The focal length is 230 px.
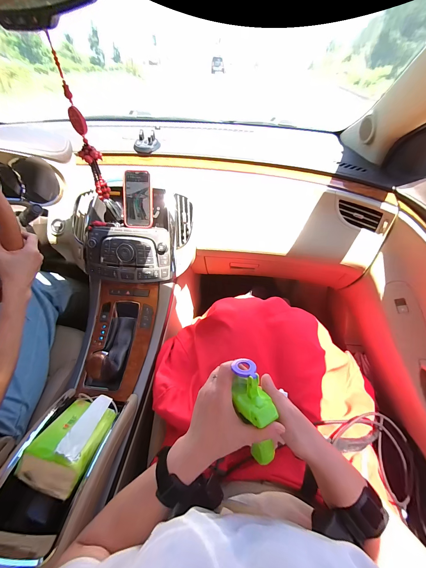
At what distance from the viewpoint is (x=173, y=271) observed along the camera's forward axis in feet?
2.305

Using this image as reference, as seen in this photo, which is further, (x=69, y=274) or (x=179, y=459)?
(x=69, y=274)

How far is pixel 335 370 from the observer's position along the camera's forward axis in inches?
19.59

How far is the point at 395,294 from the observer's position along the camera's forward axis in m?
0.586

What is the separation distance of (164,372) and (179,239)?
36.1cm

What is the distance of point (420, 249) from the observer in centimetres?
52.8

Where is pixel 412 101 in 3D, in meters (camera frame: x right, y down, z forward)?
(0.424, -0.388, 0.493)

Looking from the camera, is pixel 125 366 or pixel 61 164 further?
pixel 61 164

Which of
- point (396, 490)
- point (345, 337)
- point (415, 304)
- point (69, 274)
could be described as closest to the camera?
point (396, 490)

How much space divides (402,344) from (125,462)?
68.9 centimetres

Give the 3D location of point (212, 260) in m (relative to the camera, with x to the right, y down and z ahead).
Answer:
(-0.001, -0.078, 0.764)

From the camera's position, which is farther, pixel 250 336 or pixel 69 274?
pixel 69 274

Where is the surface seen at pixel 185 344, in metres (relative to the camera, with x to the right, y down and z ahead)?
(-0.077, 0.167, 0.644)

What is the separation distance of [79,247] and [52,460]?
1.692ft

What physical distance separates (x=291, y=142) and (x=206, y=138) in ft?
0.987

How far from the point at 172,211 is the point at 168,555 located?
0.640m

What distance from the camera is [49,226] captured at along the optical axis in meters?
0.699

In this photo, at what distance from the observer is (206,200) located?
682 millimetres

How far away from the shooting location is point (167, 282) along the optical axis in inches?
27.11

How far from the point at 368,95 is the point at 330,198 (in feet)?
1.689

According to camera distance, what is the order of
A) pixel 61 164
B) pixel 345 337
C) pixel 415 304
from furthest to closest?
1. pixel 345 337
2. pixel 61 164
3. pixel 415 304

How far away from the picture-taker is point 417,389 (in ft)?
1.677

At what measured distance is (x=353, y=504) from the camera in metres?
0.282
